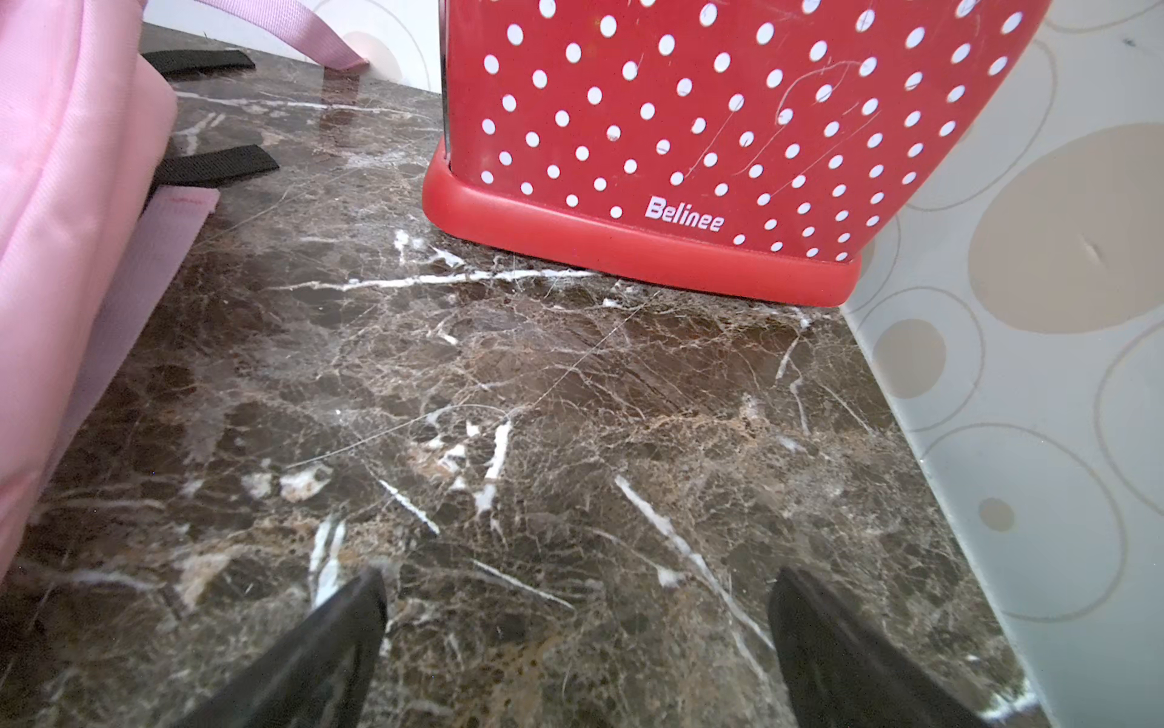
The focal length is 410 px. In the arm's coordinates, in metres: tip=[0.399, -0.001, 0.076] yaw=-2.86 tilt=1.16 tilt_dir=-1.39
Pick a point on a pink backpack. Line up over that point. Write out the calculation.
Pink backpack: pixel (94, 271)
Where the gripper would land: (538, 636)
Gap right in the picture ≈ -0.154 m
Gap up in the picture ≈ 0.078 m
Picture right, in the arm's axes = (cos(yaw), sin(yaw)) = (cos(-2.86), sin(-2.86)) = (-0.961, -0.278)
Picture up, in the arm's axes = (-sin(yaw), cos(yaw)) = (0.278, -0.961)
Move = gap right × picture right + gap up × picture up = -0.154 × (-0.961, -0.278) + 0.078 × (0.278, -0.961) = (0.170, -0.032) m
New position = tip + move = (0.399, -0.001) + (0.170, -0.032) = (0.569, -0.033) m
Distance to move = √(0.170² + (-0.032)²) = 0.173 m
Lined up already (within 0.02 m)? 0.173 ≥ 0.02, so no
